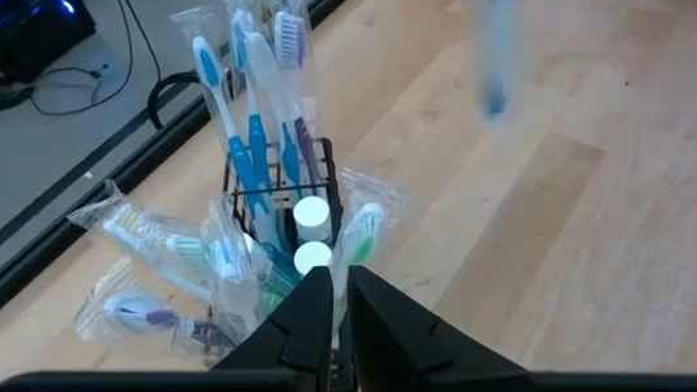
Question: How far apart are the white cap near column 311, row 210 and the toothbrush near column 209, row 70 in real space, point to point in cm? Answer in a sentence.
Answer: My estimate is 10.0 centimeters.

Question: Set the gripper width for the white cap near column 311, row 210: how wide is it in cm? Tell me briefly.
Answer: Somewhere near 2.1 centimeters.

